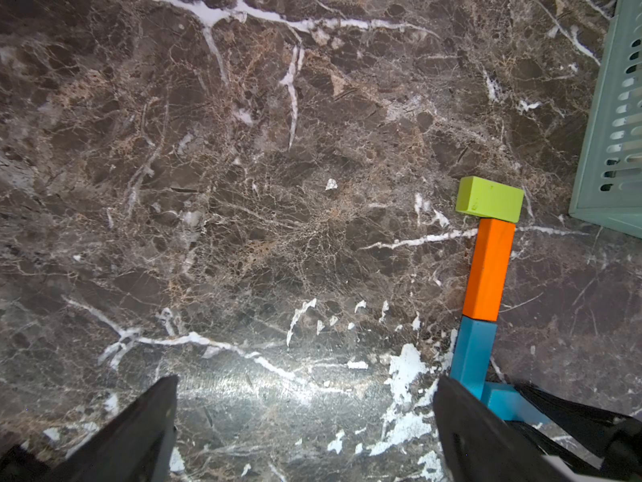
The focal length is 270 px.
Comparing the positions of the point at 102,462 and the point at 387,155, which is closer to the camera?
the point at 102,462

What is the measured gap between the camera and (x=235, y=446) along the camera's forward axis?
218 millimetres

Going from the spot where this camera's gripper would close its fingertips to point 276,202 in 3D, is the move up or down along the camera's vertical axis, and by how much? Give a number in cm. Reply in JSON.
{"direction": "up", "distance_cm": 7.9}

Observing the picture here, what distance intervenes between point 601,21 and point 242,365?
477 millimetres

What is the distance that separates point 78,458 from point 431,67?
30.4 centimetres

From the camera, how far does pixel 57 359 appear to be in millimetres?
175

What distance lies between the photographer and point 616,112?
286 mm

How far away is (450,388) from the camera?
96 mm

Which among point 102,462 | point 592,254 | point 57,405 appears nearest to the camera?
point 102,462

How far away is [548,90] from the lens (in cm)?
28.5

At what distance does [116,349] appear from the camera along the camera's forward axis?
0.185m

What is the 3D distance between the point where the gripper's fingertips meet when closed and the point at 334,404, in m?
0.171

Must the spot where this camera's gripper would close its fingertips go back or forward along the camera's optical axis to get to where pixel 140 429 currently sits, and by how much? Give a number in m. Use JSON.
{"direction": "back", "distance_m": 0.024}

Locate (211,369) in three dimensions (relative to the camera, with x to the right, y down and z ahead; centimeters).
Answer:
(-8.6, 9.4, 20.7)

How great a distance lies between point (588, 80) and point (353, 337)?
35.1 centimetres

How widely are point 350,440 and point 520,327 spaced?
21.2cm

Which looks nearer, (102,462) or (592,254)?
(102,462)

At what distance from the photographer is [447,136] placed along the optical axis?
25.4 centimetres

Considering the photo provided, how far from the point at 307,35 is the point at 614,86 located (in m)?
0.319

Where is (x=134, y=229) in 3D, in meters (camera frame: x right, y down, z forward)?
(-0.131, -0.007, 0.182)

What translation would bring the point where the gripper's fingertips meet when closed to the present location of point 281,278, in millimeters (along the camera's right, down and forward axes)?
(-28, -22, 122)

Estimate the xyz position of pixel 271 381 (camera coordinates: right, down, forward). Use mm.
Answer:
(-42, 109, 222)

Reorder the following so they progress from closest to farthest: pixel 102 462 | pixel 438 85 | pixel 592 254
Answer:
pixel 102 462 → pixel 438 85 → pixel 592 254

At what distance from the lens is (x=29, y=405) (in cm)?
17.2

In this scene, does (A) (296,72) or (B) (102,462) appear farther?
(A) (296,72)

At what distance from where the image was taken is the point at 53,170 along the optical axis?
165mm

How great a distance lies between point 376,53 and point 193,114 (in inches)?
6.08
